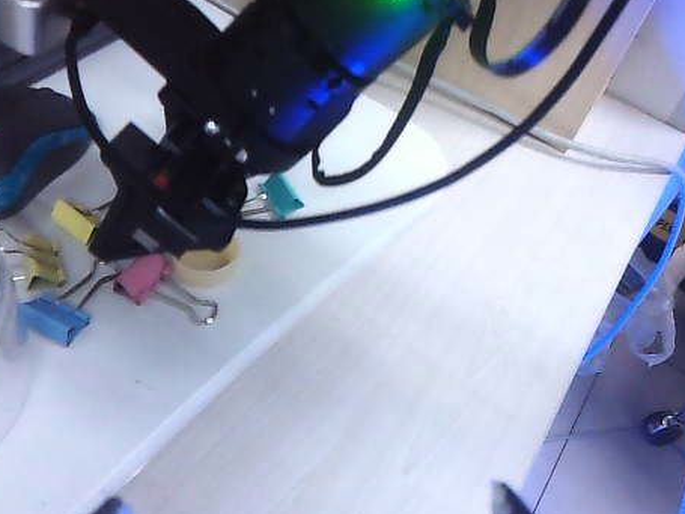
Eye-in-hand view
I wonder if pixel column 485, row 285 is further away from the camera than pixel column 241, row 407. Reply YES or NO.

YES.

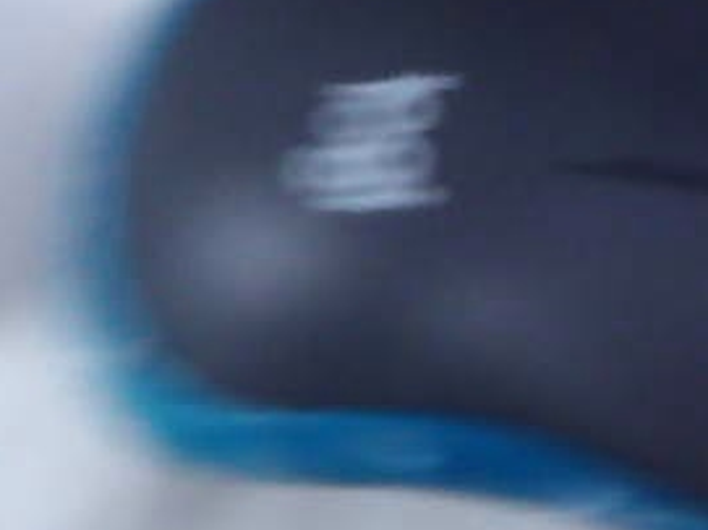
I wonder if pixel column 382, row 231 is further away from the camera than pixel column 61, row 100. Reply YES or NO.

NO.

